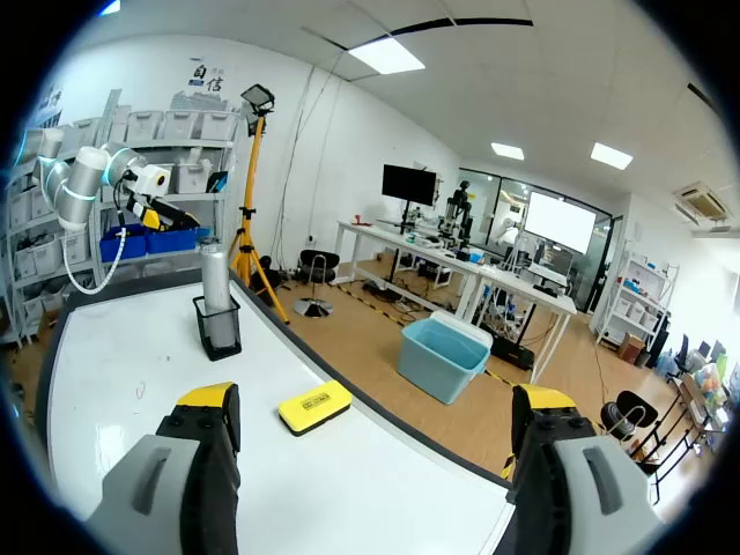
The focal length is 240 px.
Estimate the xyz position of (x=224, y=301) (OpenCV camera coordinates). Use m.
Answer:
(-0.267, 0.032, 0.371)

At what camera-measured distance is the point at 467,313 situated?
2061 millimetres

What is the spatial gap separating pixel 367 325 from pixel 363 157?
2.424m

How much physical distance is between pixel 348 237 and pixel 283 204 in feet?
4.114

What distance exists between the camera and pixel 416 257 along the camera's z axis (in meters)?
4.186

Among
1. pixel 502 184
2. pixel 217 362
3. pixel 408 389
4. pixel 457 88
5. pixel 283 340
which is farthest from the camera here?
pixel 502 184

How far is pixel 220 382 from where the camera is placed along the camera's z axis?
0.320 meters

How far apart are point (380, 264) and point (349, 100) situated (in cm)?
269.0

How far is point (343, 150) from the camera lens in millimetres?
2900

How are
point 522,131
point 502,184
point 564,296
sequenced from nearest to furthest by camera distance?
point 564,296
point 522,131
point 502,184

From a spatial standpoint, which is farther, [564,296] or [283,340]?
[564,296]

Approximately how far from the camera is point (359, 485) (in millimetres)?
223

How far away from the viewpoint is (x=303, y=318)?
2023 mm

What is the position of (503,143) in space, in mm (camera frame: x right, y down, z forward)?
(2285, -2489, 3415)

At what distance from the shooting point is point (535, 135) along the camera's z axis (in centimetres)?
251.1

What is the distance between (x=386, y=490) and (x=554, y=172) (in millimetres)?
5575

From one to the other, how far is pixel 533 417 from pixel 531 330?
11.235 ft

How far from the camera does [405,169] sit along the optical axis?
230.8 cm

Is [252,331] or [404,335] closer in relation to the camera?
[252,331]

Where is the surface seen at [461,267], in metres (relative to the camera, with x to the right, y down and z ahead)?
(0.625, -0.111, 1.697)

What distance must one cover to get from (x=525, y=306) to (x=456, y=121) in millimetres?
3050

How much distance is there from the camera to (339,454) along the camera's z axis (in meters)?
0.262

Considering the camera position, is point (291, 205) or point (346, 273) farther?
point (346, 273)
